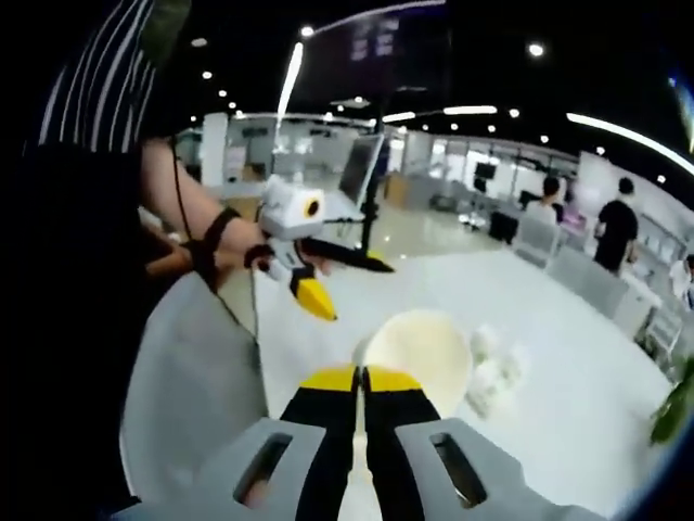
Give me the depth of the white paper cup at (421, 353). (in cm) A rough figure will do.
14 centimetres

From this vantage point, how far off is pixel (246, 163) in cm? A rough figure will do.
545 centimetres

Distance of pixel (508, 221) relative to the white paper cup at (421, 353) in cm? A rough figure will do.
462 centimetres

Range to pixel (508, 221) in cm? A rough figure will do.
370 centimetres

